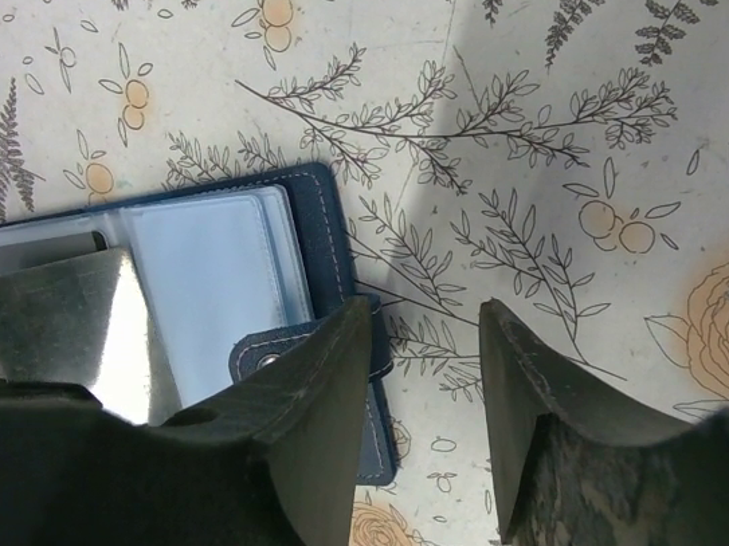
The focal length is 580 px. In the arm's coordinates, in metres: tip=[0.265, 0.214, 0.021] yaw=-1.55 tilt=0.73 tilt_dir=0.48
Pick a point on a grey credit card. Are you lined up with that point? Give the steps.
Grey credit card: at (24, 255)
Where the gripper would land if lowered vertically: (447, 292)
Offset right in the image ~ -0.158 m
Offset up in the image ~ -0.001 m
Image right, in the arm's axes = (cos(yaw), sin(yaw)) = (cos(-1.55), sin(-1.55)) = (0.021, -1.000)
Image up, in the arm's axes = (-sin(yaw), cos(yaw)) = (1.000, 0.021)
Move = offset right * image right + offset up * image up = -0.158 * (0.021, -1.000) + (-0.001) * (1.000, 0.021) = (-0.004, 0.158) m
New position = tip + move = (0.265, 0.214) + (-0.004, 0.158) = (0.261, 0.372) m
Length of the move = sqrt((-0.004)**2 + 0.158**2) = 0.158 m
Lined up (within 0.02 m)? 0.158 >= 0.02, so no
